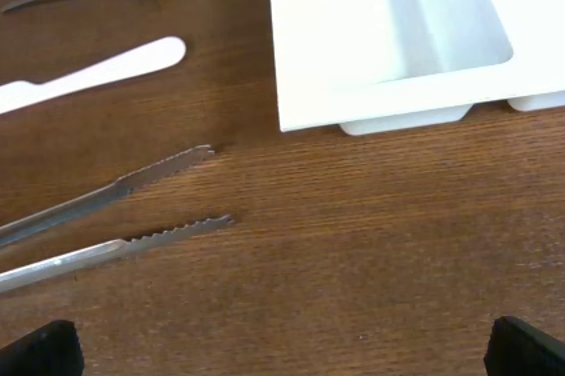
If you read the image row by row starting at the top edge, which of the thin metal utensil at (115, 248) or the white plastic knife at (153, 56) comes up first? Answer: The white plastic knife
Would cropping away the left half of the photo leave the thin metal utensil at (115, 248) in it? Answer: No
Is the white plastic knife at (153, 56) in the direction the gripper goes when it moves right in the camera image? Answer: No
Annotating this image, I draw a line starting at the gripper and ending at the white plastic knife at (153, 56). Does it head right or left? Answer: Left
